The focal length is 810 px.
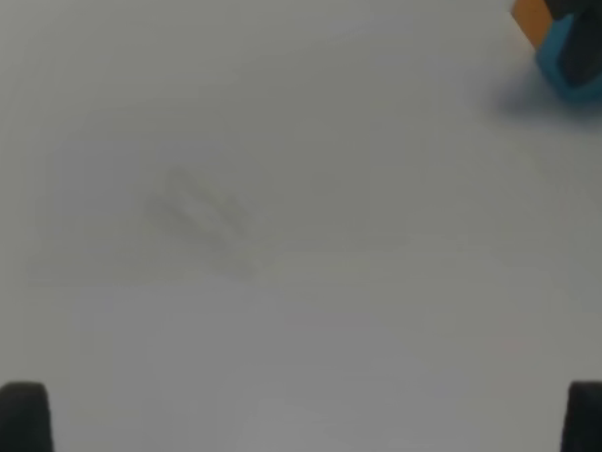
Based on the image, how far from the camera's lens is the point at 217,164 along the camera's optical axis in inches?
16.97

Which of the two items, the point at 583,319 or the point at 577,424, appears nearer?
the point at 577,424

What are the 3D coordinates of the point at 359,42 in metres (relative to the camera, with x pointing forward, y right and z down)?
(0.488, 0.035, -0.111)

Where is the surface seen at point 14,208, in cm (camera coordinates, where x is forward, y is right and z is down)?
(40.8, -14.4, -0.9)

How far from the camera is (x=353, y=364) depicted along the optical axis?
0.374 metres

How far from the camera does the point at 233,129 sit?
445mm

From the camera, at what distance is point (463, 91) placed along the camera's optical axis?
0.472m

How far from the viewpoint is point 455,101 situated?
0.467 meters

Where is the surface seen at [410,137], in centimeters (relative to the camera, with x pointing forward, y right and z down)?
(45.0, 6.1, -4.9)

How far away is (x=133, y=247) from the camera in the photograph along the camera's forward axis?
0.400 m

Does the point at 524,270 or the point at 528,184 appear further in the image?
the point at 528,184

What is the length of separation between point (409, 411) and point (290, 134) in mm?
165

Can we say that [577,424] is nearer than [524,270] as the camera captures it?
Yes

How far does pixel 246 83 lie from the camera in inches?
18.28

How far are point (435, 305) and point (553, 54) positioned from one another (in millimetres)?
164

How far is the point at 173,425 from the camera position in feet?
1.156

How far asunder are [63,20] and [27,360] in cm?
21.7

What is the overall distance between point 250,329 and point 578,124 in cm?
22.6

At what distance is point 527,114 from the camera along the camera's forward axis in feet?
1.525

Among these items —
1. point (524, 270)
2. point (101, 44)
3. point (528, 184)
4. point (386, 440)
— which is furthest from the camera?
point (101, 44)

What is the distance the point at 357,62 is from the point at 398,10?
5.4 cm

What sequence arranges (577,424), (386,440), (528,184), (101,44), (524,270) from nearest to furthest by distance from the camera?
(577,424) → (386,440) → (524,270) → (528,184) → (101,44)

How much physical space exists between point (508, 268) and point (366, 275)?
0.072 metres
